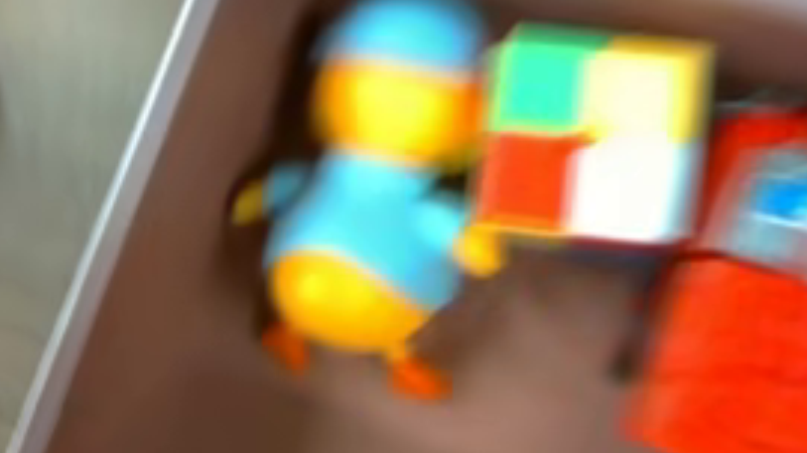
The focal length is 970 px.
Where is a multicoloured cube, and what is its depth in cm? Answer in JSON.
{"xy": [600, 96], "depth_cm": 24.9}
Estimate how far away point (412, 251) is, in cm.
26.4
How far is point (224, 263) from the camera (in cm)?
31.1
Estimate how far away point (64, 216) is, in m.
0.33
